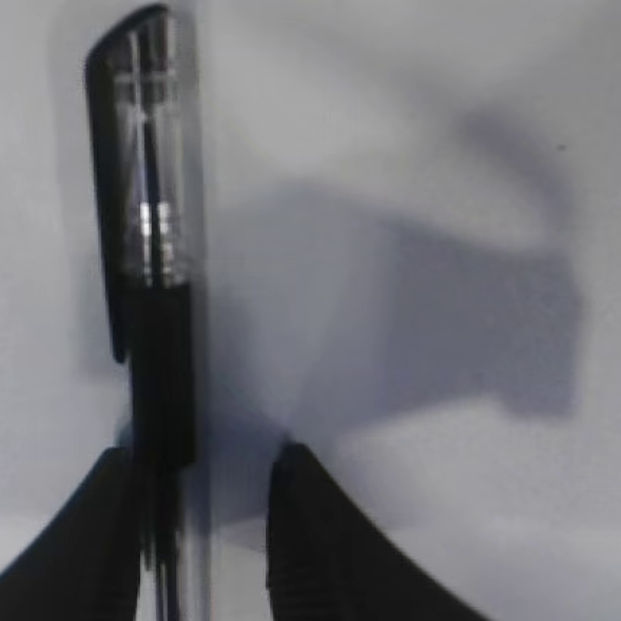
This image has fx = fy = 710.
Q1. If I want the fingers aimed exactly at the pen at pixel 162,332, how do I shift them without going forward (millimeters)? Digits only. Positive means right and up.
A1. -6, +27

